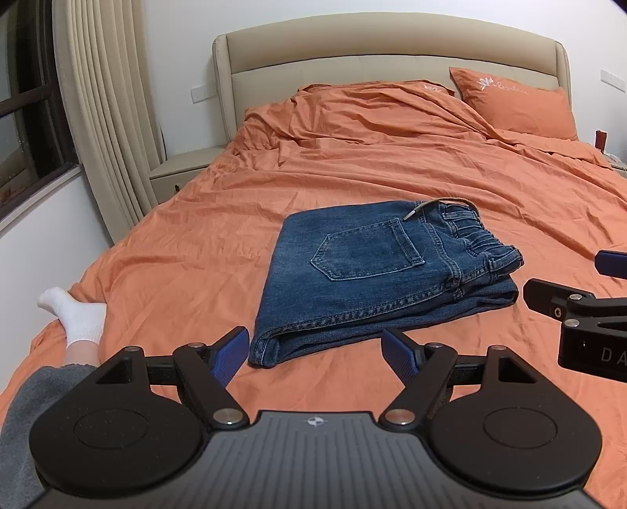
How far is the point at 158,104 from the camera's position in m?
1.27

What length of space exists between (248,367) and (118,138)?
4.766 feet

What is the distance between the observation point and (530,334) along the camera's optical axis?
0.25 m

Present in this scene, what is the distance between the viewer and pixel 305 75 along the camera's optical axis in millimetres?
1098

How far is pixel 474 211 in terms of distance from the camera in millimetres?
373

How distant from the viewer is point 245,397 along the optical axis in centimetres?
21.8

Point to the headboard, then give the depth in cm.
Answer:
(353,51), 106.0 cm

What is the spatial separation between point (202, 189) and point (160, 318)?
332 mm

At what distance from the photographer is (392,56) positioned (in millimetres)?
1042

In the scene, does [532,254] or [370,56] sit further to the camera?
[370,56]

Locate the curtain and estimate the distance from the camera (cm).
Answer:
[106,118], 102.0 cm

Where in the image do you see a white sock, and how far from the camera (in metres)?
[77,313], 0.277 metres

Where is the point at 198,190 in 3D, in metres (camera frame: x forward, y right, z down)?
(0.537, -0.232, -0.141)

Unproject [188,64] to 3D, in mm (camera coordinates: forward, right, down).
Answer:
(1118, -640, -988)

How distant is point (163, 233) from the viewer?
0.43m

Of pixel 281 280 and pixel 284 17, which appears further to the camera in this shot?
pixel 284 17

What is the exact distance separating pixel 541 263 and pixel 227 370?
450mm

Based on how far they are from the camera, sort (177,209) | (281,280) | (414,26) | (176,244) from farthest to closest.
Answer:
(414,26) > (177,209) > (176,244) > (281,280)

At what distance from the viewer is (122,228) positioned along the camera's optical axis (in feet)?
3.80

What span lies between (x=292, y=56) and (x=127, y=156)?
36.35 inches

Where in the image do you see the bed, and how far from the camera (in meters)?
(235,219), 0.457 meters

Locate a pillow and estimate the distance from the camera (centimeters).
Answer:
[513, 102], 92.1 centimeters
